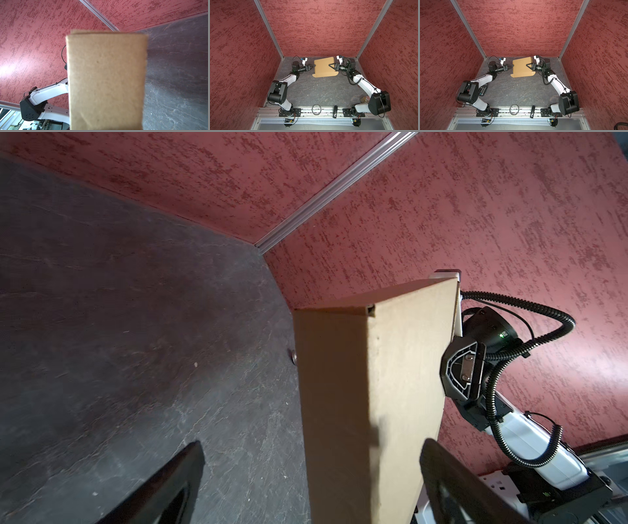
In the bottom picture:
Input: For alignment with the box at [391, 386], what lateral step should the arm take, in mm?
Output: I'd say 38 mm to the right.
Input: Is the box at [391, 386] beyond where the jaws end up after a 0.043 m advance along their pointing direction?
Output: no
